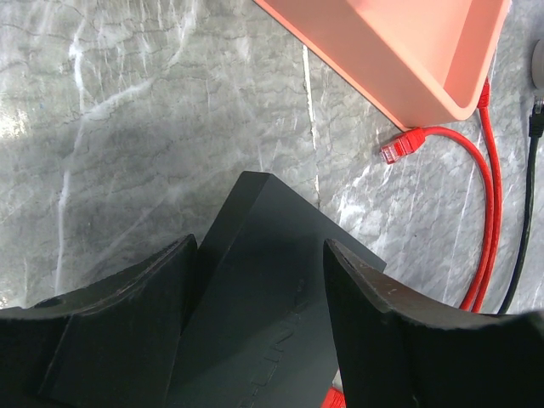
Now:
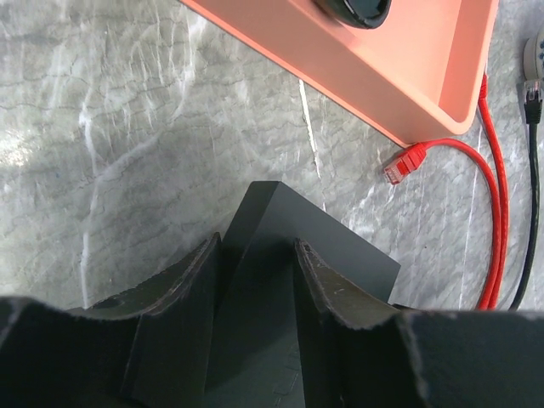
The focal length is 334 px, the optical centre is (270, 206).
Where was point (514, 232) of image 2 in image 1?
[505, 233]
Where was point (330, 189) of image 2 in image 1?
[324, 163]
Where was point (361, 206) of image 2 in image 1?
[355, 185]
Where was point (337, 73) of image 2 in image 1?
[342, 40]
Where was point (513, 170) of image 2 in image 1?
[510, 171]
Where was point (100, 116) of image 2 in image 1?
[92, 51]
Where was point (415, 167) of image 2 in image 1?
[412, 150]
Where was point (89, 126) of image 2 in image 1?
[80, 60]
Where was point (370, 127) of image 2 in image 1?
[371, 105]
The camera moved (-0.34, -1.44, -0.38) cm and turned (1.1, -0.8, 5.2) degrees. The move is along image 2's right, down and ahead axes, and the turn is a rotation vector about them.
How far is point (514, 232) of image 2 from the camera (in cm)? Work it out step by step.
Match in image 1: (505, 233)
Lens distortion: small
Without the rotation = (505, 233) rotated by (-1.1, 0.8, -5.2) degrees = (514, 218)
Disparity in y = 218 - 232 = -14 px
Pixels from centre = 218 - 206 = 12 px
Depth = (focal length × move down - pixels from centre × move ahead) / disparity = (334 × (-1.44) - 12 × (-0.38)) / (-14) = (-480.96 - (-4.56)) / (-14) = -476.4 / (-14) = 34.0 cm
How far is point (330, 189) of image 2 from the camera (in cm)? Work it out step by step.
Match in image 1: (324, 163)
Lens distortion: small
Without the rotation = (324, 163) rotated by (-1.1, 0.8, -5.2) degrees = (325, 164)
Disparity in y = 164 - 189 = -25 px
Pixels from centre = 164 - 206 = -42 px
Depth = (focal length × move down - pixels from centre × move ahead) / disparity = (334 × (-1.44) - (-42) × (-0.38)) / (-25) = (-480.96 - 15.96) / (-25) = -496.92 / (-25) = 19.9 cm
